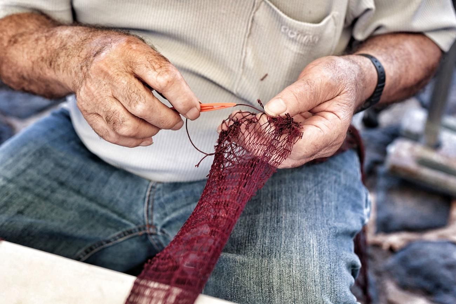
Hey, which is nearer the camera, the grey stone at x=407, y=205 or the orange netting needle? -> the orange netting needle
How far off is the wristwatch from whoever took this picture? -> 0.695 meters
